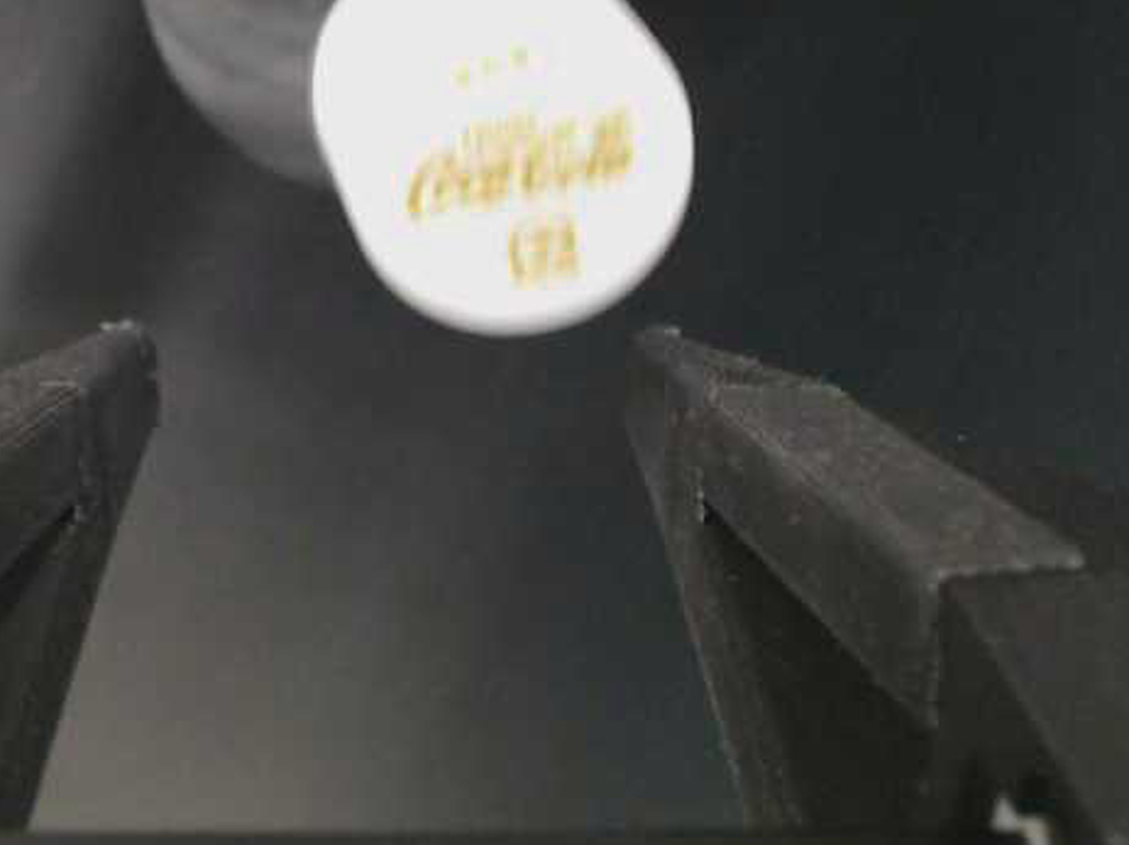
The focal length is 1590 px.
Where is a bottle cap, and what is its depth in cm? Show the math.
Position in the image: (502, 128)
Edges: (339, 192), (668, 56)
Apparent span = sqrt((668 - 339)^2 + (192 - 56)^2) = 356 px
True span ≈ 3.3 cm
Distance from the camera = focal length * true span / apparent span = 1590 * 3.3 / 356 = 14.7 cm
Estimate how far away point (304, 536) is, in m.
0.39
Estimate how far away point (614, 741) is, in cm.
42.2
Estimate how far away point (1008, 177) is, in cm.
37.7
